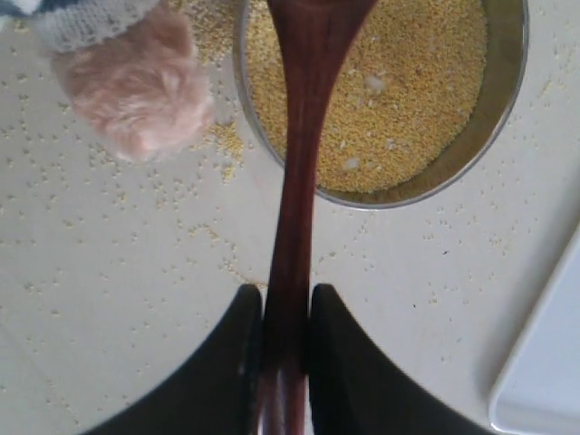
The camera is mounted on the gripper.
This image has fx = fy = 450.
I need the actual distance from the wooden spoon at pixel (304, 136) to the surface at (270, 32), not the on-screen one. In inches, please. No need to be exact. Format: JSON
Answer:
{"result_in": 4}
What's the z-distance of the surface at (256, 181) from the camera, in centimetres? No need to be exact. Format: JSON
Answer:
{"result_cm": 26}
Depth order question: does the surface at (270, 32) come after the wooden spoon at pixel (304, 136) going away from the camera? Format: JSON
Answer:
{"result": true}
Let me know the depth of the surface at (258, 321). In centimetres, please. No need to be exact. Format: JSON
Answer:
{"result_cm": 10}
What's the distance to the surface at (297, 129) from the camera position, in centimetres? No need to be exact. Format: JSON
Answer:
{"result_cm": 11}
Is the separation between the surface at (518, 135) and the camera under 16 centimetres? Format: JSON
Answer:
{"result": false}
